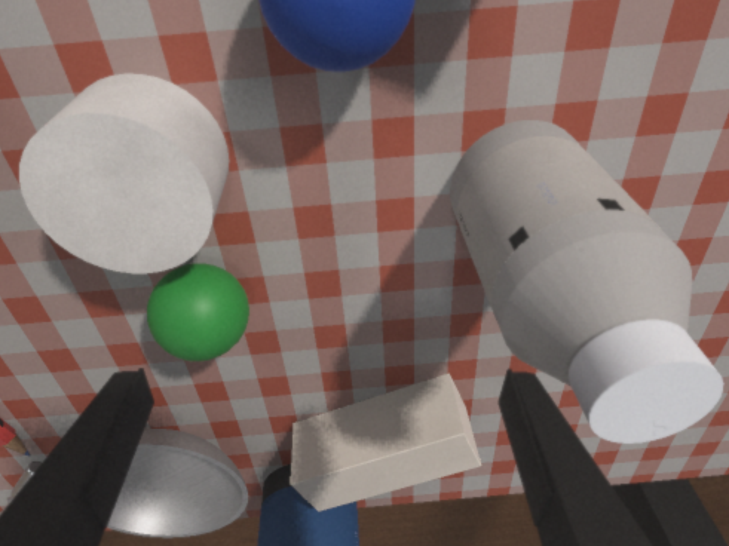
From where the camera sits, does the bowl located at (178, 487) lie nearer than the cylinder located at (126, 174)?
Nope
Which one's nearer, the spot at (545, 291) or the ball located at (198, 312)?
The spot at (545, 291)
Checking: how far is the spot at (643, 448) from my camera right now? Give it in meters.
0.329 m
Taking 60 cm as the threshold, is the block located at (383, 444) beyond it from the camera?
Nope
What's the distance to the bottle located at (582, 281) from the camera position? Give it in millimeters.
126 mm
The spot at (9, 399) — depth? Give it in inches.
10.3 in
